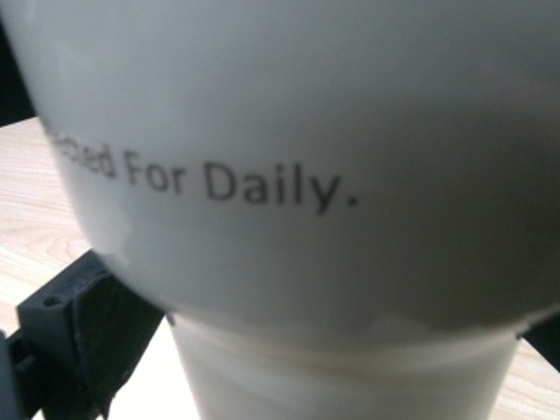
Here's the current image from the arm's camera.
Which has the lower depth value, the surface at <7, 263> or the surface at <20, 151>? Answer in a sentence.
Weighing the surface at <7, 263> against the surface at <20, 151> for camera distance, the nearer is the surface at <7, 263>.
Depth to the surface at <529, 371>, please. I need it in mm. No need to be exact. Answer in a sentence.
Along the camera's viewing axis, the surface at <529, 371> is 195 mm out.
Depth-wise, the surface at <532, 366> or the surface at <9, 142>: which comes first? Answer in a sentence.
Of the surface at <532, 366> and the surface at <9, 142>, the camera is closer to the surface at <532, 366>.
